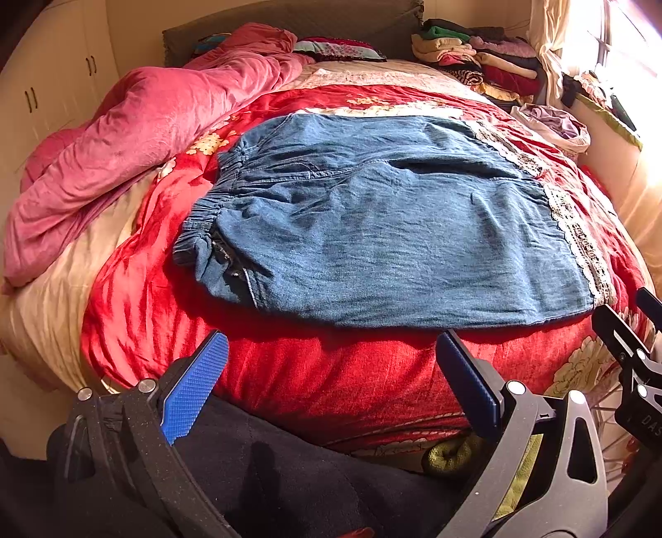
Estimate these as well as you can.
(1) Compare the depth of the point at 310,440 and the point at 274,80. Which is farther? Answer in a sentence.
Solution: The point at 274,80 is farther.
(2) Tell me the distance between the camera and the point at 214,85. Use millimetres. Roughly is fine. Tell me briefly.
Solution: 441 mm, roughly.
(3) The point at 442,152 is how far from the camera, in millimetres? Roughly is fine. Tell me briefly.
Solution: About 286 mm.
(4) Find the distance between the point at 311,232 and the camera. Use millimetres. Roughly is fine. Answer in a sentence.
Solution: The camera is 221 mm from the point at 311,232.
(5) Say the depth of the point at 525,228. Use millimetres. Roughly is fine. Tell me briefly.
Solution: Roughly 224 mm.
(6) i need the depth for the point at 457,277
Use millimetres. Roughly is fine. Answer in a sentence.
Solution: The camera is 195 mm from the point at 457,277.
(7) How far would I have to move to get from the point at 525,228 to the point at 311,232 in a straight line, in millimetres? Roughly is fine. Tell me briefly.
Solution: 237 mm or so.
